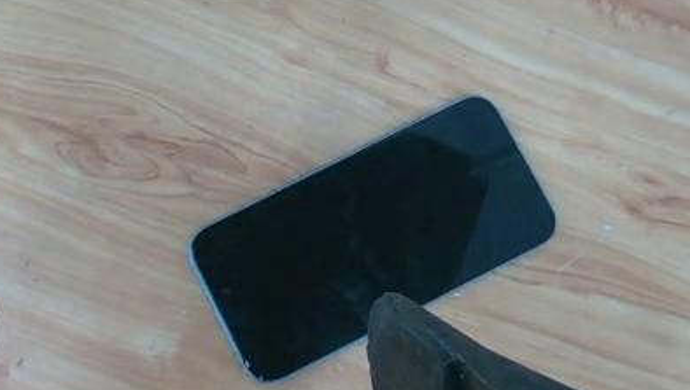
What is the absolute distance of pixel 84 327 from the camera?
11.85 inches

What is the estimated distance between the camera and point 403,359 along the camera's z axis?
0.395ft

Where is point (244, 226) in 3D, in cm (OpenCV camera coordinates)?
(-4.3, 1.3, 31.2)

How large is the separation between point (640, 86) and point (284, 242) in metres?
0.17

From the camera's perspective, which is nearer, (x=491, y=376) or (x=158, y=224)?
(x=491, y=376)

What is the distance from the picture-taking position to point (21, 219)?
0.995 feet

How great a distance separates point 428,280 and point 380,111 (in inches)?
3.00

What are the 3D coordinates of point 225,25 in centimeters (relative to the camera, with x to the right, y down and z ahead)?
(-5.4, -7.6, 33.2)

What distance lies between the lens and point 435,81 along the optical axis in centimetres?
34.4

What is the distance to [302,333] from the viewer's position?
309 mm

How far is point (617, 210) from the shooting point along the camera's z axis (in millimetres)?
348

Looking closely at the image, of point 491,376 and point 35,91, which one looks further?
point 35,91

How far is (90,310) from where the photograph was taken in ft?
0.99

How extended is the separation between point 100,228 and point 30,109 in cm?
6.2

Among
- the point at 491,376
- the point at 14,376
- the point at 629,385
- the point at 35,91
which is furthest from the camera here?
the point at 629,385

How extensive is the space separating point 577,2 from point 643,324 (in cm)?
14.4

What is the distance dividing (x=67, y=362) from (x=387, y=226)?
0.478ft

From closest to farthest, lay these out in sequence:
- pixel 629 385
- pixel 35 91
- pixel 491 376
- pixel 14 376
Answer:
pixel 491 376 → pixel 14 376 → pixel 35 91 → pixel 629 385

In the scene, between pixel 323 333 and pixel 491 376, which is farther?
pixel 323 333

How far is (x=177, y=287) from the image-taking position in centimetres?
31.0

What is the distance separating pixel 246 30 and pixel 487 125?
0.11 meters

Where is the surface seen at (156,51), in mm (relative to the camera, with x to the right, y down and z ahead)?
(-84, -64, 325)

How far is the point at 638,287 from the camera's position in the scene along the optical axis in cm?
34.4
